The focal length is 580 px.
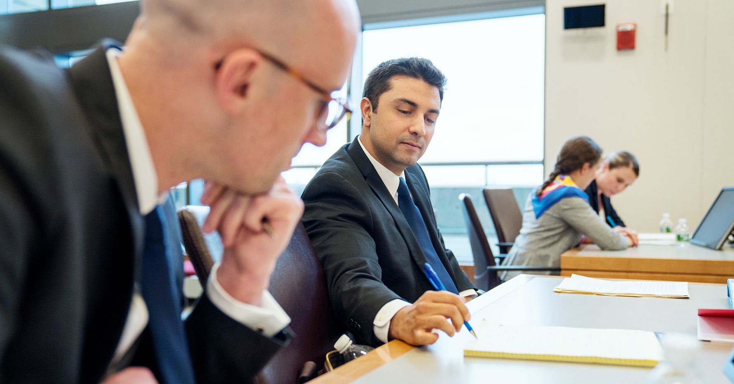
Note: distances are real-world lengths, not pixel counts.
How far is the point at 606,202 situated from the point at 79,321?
4.58 m

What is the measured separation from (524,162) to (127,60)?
16.3 feet

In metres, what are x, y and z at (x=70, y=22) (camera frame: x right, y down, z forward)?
(-3.35, -1.92, 6.56)

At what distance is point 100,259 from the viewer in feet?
1.86

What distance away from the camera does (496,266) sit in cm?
334

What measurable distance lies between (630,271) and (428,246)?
3.83ft

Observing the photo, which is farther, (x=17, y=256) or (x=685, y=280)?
(x=685, y=280)

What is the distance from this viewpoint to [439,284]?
1.51 metres

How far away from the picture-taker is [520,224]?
161 inches

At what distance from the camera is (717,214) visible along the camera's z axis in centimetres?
330

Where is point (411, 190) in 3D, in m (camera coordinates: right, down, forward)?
(0.15, -0.01, 2.04)

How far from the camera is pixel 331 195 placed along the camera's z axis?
1.62 metres

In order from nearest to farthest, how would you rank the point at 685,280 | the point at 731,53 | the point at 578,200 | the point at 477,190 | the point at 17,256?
the point at 17,256, the point at 685,280, the point at 578,200, the point at 731,53, the point at 477,190

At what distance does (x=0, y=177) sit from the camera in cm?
47

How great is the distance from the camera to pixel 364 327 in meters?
1.24

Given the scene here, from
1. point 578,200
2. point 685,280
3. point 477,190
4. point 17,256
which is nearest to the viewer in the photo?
point 17,256

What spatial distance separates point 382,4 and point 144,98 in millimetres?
5231

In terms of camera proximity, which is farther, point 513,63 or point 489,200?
point 513,63

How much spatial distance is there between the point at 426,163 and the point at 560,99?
4.46 ft

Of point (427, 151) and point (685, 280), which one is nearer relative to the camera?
point (685, 280)

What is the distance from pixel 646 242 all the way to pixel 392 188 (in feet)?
7.14

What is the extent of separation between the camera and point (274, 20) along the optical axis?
2.09 ft

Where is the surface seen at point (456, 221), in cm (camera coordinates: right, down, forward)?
(88, 29, 573)
